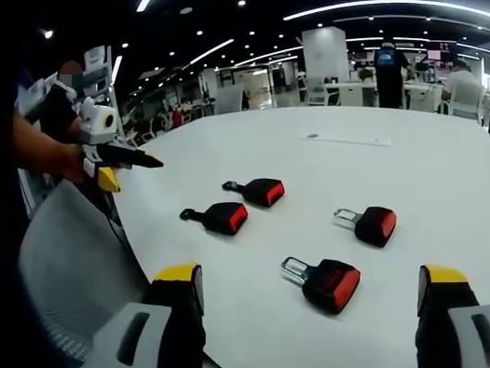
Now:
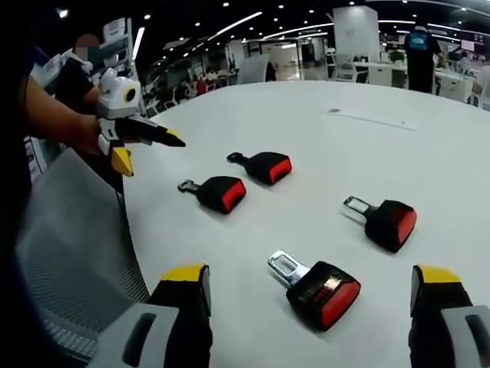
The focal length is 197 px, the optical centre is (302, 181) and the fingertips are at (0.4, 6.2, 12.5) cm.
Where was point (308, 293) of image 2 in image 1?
[321, 283]
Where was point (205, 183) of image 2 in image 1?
[208, 209]
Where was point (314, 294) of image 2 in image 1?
[325, 283]
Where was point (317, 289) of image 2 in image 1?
[327, 279]
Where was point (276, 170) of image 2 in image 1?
[271, 194]
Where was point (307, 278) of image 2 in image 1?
[317, 273]
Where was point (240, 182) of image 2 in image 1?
[242, 206]
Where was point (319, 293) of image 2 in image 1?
[329, 281]
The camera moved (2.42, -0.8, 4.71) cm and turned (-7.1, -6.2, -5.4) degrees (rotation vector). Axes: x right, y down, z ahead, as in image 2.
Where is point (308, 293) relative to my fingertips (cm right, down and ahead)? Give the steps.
In image 1: (321, 283)
Lens distortion: significant, but it mostly cancels in the depth
Without the rotation = (321, 283) rotated by (7.1, 6.2, 5.4) degrees = (333, 257)
Shift in y = 257 - 293 = -36 px
Pixels from centre = 257 - 181 = 76 px
Depth = (focal length * move down - pixels from centre * move ahead) / shift = (197 * (-0.8) - 76 * 4.71) / (-36) = (-157.6 - 357.96) / (-36) = -515.56 / (-36) = 14.3 cm
Right of the camera ≈ 0.5 cm
Down from the camera ≈ 9.1 cm
Offset = (right, down, depth) - fingertips = (0.5, 9.1, 14.3) - (0.4, 6.2, 12.5) = (0.1, 2.9, 1.8) cm
Between the fingers? no
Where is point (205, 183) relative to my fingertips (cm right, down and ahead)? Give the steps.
In image 1: (208, 209)
Lens distortion: small
Without the rotation = (208, 209) rotated by (7.1, 6.2, 5.4) degrees = (233, 176)
Shift in x = 233 - 205 = 28 px
Pixels from centre = 233 - 302 = -69 px
Depth = (focal length * move right - pixels from centre * move ahead) / shift = (197 * 2.42 - (-69) * 4.71) / 28 = (476.74 - (-324.99)) / 28 = 801.73 / 28 = 28.6 cm
Right of the camera ≈ -15.4 cm
Down from the camera ≈ 0.2 cm
Offset = (right, down, depth) - fingertips = (-15.4, 0.2, 28.6) - (0.4, 6.2, 12.5) = (-15.8, -6.0, 16.1) cm
Between the fingers? no
